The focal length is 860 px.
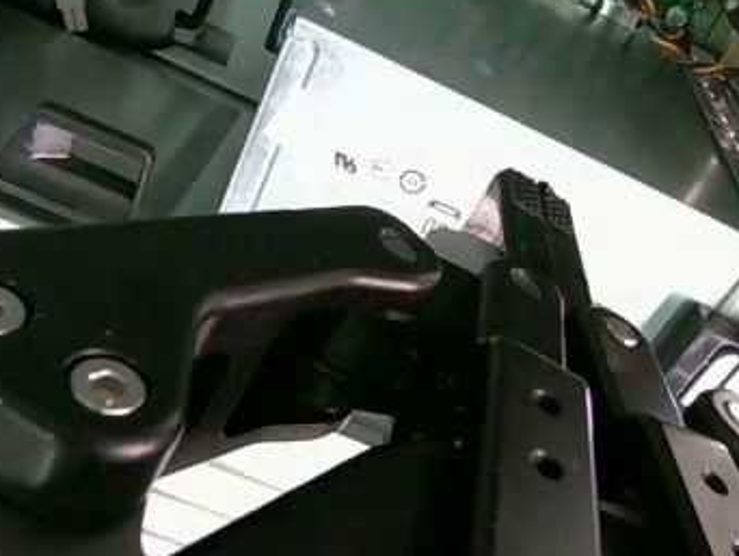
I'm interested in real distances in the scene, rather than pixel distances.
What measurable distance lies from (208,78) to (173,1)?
0.033m

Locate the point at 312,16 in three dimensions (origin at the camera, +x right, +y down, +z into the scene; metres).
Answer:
(-0.013, -0.060, 0.199)

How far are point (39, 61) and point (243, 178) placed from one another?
14.9 cm

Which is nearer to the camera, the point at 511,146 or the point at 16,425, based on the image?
the point at 16,425

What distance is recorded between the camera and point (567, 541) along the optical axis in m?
0.073

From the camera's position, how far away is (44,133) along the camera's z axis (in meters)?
0.224

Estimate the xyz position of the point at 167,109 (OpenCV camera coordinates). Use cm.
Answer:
(-7.6, -6.4, 33.7)

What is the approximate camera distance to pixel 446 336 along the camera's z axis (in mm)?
115

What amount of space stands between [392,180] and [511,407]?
5.17 inches

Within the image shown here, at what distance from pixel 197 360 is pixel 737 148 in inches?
8.85

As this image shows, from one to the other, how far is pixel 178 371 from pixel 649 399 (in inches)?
2.40

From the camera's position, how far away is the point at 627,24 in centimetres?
31.9

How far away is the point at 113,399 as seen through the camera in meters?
0.073

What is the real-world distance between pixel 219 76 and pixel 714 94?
0.653 ft

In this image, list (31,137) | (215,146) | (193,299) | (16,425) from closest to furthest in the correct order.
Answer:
(16,425)
(193,299)
(31,137)
(215,146)

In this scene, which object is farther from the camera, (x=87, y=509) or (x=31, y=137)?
(x=31, y=137)

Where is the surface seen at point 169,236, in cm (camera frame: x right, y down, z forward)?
(-2.2, -0.4, 9.7)

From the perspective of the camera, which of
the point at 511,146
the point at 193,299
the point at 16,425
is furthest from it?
the point at 511,146

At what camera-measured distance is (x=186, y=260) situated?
0.094 meters

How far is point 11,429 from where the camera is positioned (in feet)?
0.226

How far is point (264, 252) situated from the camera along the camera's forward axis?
10.1cm

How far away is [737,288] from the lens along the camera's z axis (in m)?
0.215

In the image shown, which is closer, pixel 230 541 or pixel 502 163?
pixel 230 541
